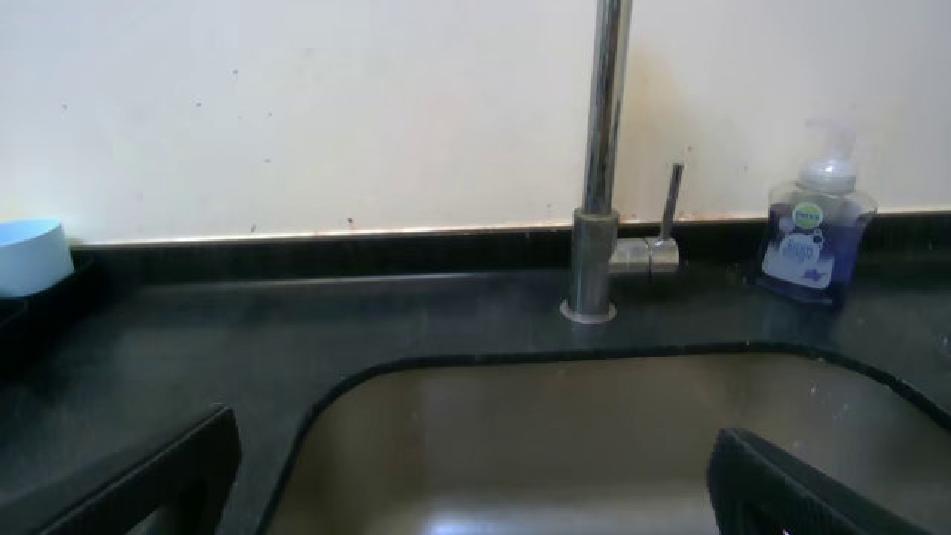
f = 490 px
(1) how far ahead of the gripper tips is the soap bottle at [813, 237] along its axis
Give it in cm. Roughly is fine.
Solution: 30 centimetres
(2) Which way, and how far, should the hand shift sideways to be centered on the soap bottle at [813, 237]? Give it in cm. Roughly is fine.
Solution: right: 28 centimetres
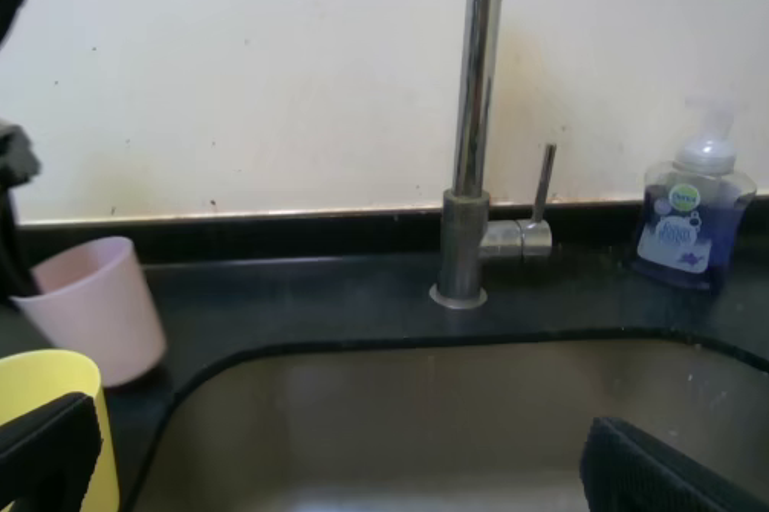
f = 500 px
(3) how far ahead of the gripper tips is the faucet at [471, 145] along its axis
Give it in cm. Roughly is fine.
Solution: 28 centimetres
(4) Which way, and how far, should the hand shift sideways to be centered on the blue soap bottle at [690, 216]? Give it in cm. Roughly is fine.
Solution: right: 27 centimetres
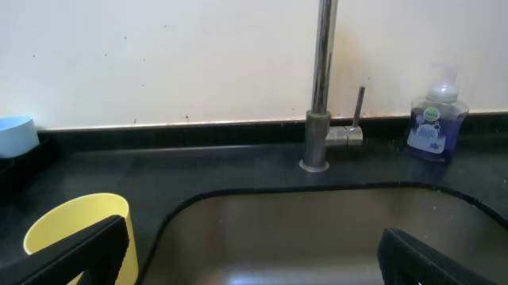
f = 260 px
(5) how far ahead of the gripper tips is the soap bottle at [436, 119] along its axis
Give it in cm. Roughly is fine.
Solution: 30 centimetres
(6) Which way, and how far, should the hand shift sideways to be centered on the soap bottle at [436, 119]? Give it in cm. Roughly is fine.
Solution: right: 28 centimetres
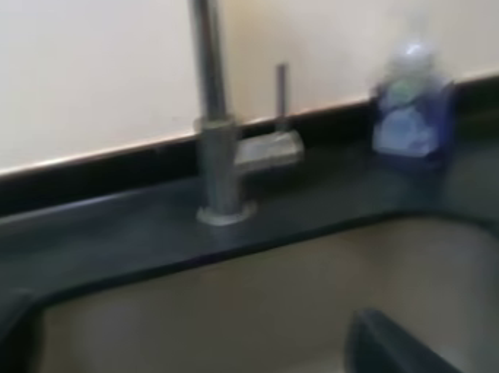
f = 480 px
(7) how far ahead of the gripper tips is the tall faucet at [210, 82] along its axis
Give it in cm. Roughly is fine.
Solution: 29 centimetres
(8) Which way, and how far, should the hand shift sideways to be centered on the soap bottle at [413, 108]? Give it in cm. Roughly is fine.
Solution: right: 20 centimetres
